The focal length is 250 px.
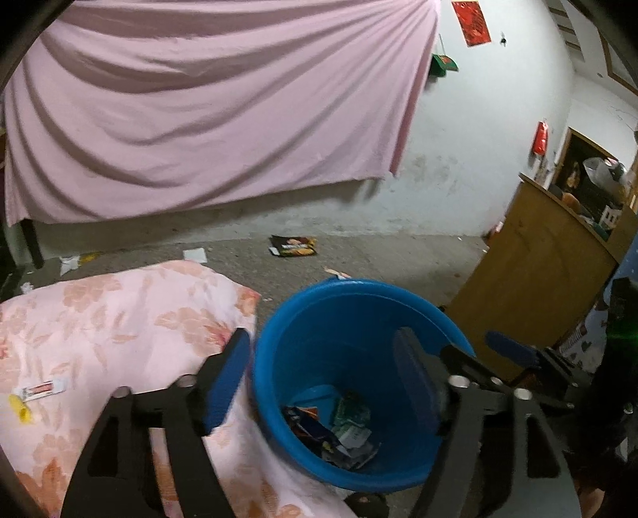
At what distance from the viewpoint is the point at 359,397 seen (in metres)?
0.442

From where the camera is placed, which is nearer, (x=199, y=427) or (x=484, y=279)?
(x=199, y=427)

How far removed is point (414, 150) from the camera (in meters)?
1.144

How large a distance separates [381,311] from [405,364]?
0.823ft

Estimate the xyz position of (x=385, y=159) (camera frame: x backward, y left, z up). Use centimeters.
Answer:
(-99.7, -29.1, 48.9)

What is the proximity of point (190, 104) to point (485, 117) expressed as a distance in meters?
1.718

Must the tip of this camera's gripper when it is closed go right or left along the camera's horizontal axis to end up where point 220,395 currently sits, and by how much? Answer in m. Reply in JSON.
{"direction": "left", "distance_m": 0.038}

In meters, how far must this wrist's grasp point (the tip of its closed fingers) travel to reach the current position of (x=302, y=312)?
0.163

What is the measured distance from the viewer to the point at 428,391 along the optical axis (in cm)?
7.6

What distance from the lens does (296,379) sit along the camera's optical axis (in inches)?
15.76

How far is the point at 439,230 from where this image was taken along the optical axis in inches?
66.94

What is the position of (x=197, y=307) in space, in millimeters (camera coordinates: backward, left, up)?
(-203, 113, -35)

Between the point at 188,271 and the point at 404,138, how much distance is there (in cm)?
106.6

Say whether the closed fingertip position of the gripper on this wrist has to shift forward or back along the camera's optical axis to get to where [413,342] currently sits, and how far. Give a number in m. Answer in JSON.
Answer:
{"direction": "back", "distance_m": 0.027}

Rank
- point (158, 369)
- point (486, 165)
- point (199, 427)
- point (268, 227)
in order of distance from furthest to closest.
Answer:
point (486, 165) → point (268, 227) → point (158, 369) → point (199, 427)

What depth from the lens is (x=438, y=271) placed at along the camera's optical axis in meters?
1.344

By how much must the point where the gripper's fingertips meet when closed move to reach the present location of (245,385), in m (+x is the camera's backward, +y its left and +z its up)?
(-0.068, 0.069, -0.072)

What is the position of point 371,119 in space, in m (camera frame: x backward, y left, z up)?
(-0.871, -0.211, 0.623)

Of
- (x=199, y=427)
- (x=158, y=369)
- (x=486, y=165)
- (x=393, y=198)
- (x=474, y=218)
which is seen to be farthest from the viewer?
(x=474, y=218)

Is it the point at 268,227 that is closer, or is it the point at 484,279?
the point at 484,279

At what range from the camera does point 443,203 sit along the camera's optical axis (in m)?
1.524

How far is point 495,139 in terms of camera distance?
1299 mm

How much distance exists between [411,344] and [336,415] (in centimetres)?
39.0

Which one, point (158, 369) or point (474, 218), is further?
point (474, 218)

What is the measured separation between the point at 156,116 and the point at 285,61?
482 mm

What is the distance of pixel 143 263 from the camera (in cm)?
82.5

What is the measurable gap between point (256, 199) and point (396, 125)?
70.3 cm
